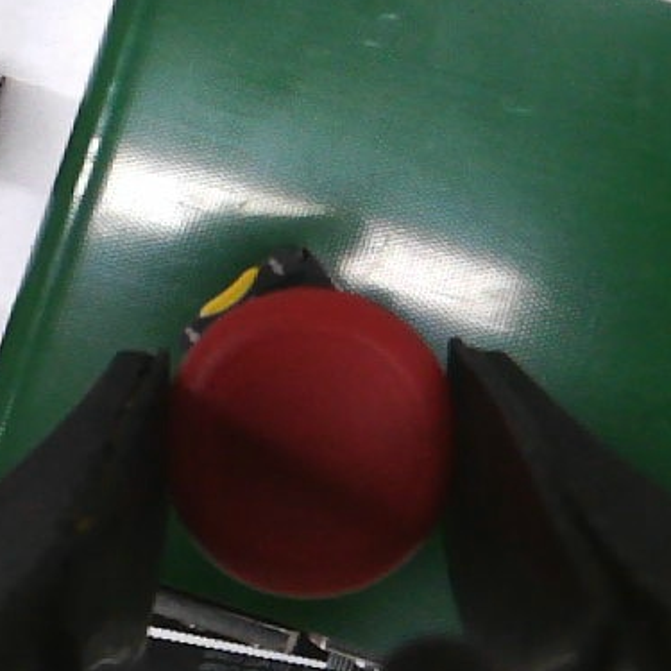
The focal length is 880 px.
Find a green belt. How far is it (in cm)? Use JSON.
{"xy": [482, 161], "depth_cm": 18.9}
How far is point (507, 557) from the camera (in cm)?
8.7
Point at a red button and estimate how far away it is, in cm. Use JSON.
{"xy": [312, 437], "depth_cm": 10.9}
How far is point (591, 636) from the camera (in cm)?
6.4
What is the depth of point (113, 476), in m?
0.08
